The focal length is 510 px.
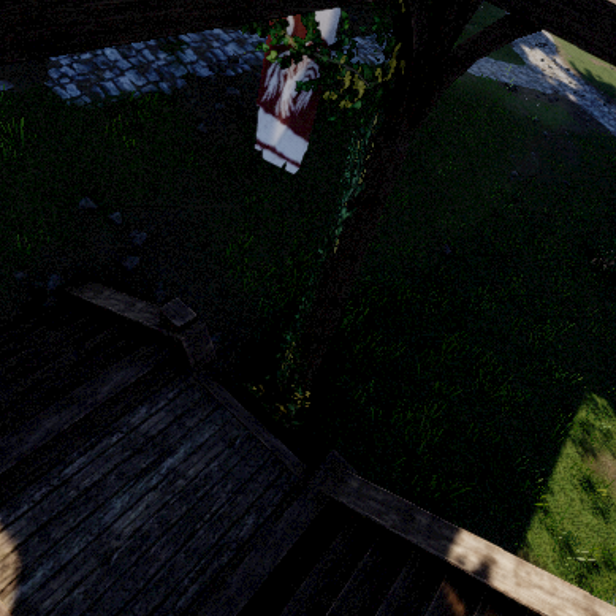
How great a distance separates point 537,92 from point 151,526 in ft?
76.0

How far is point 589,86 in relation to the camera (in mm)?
24405

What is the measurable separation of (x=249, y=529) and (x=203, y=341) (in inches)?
89.5

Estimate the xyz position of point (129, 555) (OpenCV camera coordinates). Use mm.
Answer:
(-1733, 2391, 5569)

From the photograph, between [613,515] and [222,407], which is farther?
[613,515]

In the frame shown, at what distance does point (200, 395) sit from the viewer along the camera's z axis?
6751 mm

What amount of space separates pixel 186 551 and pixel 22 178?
256 inches

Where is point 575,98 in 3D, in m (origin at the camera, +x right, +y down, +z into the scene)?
(13.16, -10.29, 22.67)

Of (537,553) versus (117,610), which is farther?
(537,553)

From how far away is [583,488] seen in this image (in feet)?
32.2

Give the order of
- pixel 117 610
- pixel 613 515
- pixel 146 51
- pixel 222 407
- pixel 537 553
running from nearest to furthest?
1. pixel 117 610
2. pixel 222 407
3. pixel 537 553
4. pixel 613 515
5. pixel 146 51

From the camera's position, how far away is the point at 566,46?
2799 cm

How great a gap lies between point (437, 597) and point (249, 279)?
6437 millimetres

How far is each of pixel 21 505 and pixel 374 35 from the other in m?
16.4

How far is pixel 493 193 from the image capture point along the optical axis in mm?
15167

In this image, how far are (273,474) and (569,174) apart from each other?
54.4 ft

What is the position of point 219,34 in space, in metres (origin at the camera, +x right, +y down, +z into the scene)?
(-2.12, -6.70, 11.80)

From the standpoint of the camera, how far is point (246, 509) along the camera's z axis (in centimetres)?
603

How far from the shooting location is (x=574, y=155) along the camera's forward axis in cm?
1841

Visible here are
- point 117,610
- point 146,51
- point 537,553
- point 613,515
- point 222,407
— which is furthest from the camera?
point 146,51

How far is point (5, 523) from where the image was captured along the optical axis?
5.55 m

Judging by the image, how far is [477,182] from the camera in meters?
15.1
